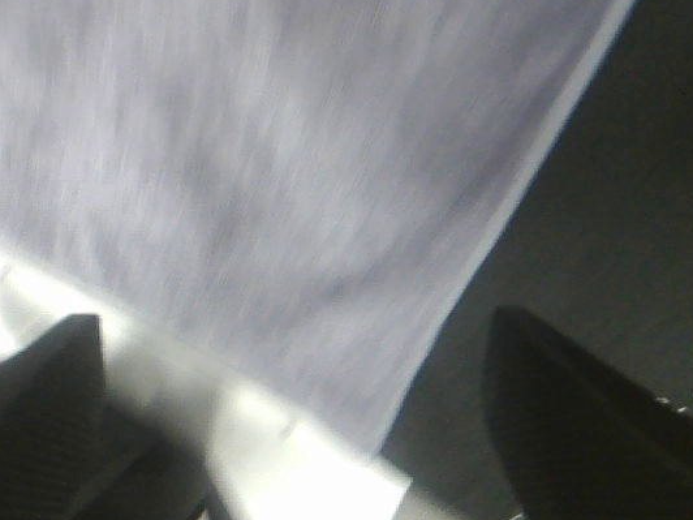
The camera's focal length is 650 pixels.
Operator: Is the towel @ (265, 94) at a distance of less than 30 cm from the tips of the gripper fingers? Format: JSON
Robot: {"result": true}
